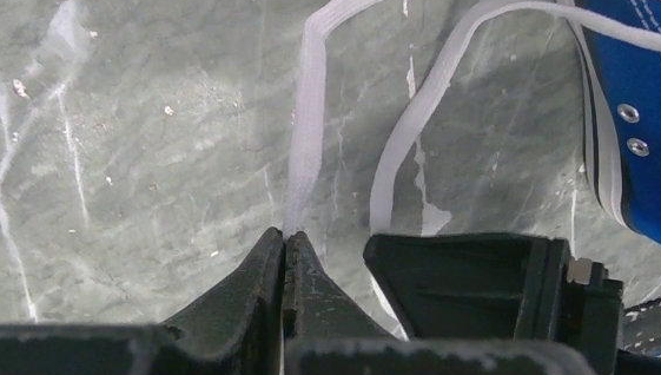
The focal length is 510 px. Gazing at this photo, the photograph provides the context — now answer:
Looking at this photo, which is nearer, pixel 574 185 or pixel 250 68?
pixel 250 68

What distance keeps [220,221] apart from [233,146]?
0.04 meters

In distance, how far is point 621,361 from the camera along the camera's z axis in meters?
0.17

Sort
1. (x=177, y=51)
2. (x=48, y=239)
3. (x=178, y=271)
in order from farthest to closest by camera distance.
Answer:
1. (x=178, y=271)
2. (x=48, y=239)
3. (x=177, y=51)

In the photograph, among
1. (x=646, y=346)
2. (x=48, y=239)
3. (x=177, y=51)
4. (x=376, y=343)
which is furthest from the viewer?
(x=646, y=346)

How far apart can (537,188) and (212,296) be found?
205 mm

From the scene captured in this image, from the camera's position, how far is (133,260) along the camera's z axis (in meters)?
0.22

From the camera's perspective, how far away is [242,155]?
0.20 meters

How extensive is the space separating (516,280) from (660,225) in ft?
0.28

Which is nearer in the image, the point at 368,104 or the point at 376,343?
the point at 376,343

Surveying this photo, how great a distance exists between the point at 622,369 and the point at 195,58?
174 mm

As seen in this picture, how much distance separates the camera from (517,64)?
21.0 cm

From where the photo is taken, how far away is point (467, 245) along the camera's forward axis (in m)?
0.20

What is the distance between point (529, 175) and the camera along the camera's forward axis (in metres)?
0.25

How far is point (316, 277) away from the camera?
4.03 inches

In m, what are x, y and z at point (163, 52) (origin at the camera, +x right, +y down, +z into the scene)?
(-0.057, -0.046, 0.171)

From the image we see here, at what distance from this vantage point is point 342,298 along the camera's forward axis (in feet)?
0.30

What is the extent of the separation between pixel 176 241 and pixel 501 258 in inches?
5.25

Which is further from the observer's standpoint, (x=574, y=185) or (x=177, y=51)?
(x=574, y=185)

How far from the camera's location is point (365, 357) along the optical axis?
0.03 m

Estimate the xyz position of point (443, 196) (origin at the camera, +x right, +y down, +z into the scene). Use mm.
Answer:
(53, 4, 243)

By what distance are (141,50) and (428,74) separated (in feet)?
0.35

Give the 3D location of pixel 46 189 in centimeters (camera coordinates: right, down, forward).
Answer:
(-10.9, 0.1, 18.9)
